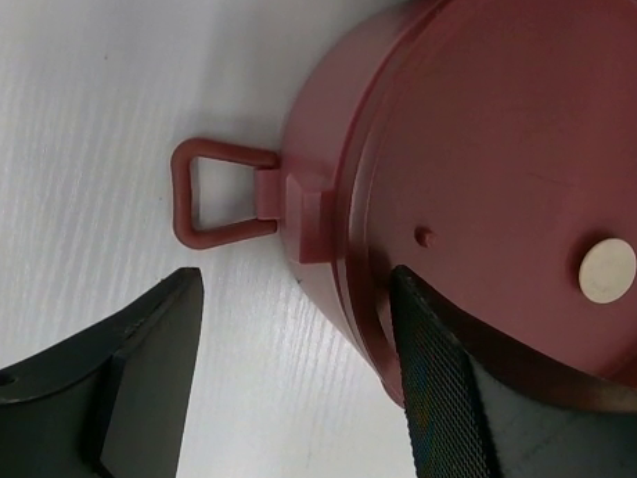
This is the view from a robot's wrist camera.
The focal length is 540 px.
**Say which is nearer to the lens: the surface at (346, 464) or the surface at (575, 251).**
The surface at (575, 251) is nearer.

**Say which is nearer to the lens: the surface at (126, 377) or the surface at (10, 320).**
The surface at (126, 377) is nearer.

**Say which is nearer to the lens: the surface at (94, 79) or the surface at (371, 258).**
The surface at (371, 258) is nearer.

